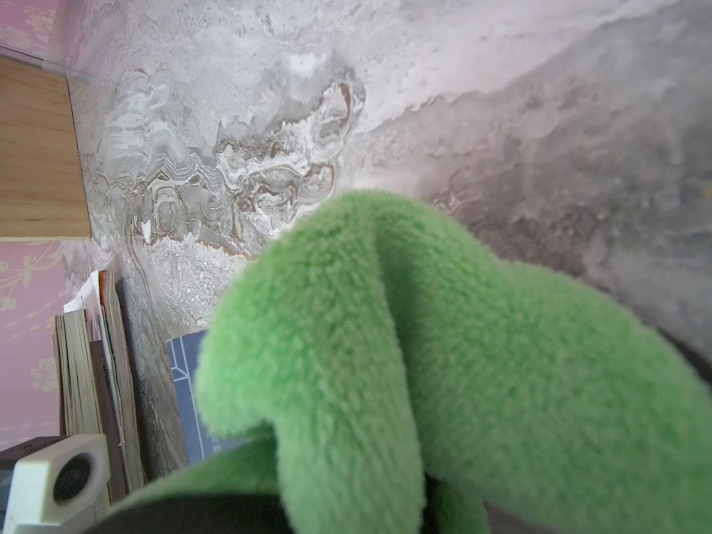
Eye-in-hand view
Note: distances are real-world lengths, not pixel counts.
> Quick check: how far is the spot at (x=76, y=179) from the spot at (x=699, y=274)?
approximately 51 cm
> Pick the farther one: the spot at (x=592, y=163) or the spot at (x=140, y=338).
the spot at (x=140, y=338)
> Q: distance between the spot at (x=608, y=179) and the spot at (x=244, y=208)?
approximately 15 cm
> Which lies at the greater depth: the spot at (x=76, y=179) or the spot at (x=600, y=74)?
the spot at (x=76, y=179)
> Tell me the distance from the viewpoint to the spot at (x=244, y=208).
approximately 16 cm
